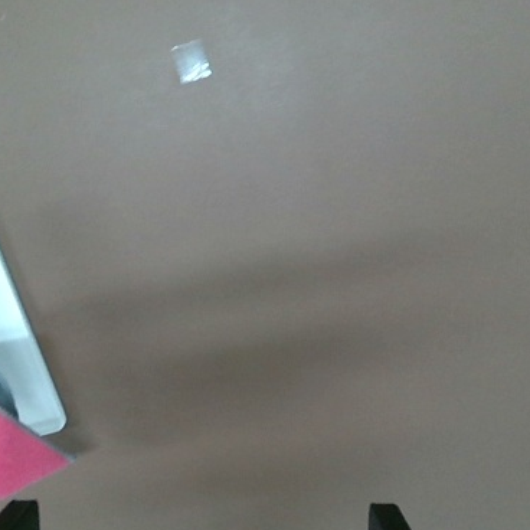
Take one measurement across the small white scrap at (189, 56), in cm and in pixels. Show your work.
True size ≈ 3.0 cm
Opposite edges: (186, 44), (197, 80)
Size in the image = √((197 - 186)² + (80 - 44)²) = 38 px
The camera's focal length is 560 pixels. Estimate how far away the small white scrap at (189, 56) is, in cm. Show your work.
Depth = focal length · true size / size in the image = 560 · 3.0 / 38 = 44.2 cm
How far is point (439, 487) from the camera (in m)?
0.583
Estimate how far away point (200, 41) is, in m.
0.470
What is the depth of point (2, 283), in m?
0.523
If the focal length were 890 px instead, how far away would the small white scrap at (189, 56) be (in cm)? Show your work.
Depth = focal length · true size / size in the image = 890 · 3.0 / 38 = 70.3 cm
